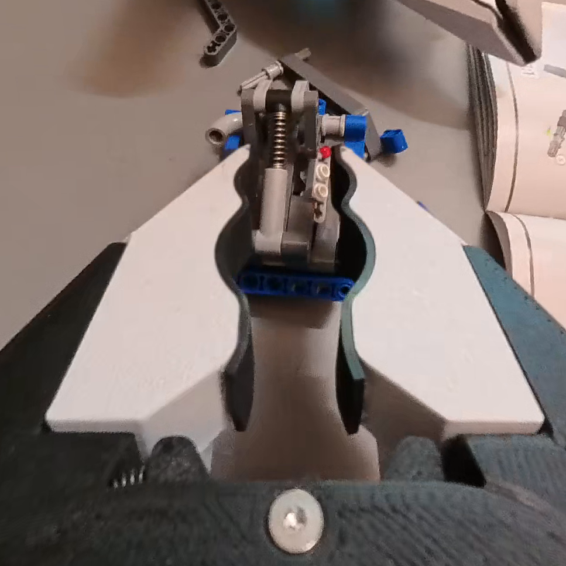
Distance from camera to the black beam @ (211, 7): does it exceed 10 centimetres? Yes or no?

yes

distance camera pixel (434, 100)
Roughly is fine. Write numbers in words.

twenty-one centimetres

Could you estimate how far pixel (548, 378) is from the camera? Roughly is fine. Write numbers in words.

seven centimetres

